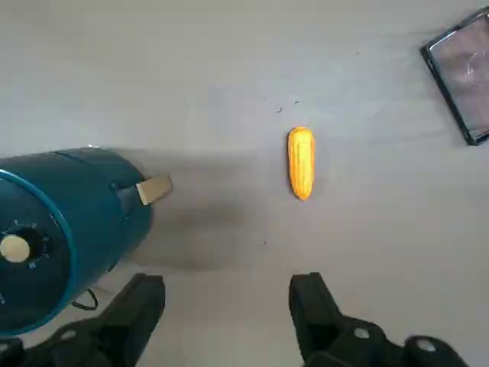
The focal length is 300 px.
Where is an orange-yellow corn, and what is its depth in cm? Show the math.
Location: (301, 161)
Edges: (301, 127), (301, 199)
Size in pixels = 199 - 127 = 72 px
Physical size ~ 13.4 cm
Distance from the camera = focal length * physical size / size in pixels = 300 * 13.4 / 72 = 55.8 cm
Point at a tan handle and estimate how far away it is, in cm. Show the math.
Location: (155, 189)
Edges: (150, 177), (160, 198)
Size in pixels = sqrt((160 - 150)**2 + (198 - 177)**2) = 23 px
Physical size ~ 4.0 cm
Distance from the camera = focal length * physical size / size in pixels = 300 * 4.0 / 23 = 52.2 cm
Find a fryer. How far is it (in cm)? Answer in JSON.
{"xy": [62, 229], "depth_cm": 34.3}
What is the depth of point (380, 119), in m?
0.558
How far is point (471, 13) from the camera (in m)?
0.526
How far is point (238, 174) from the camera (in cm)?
57.9
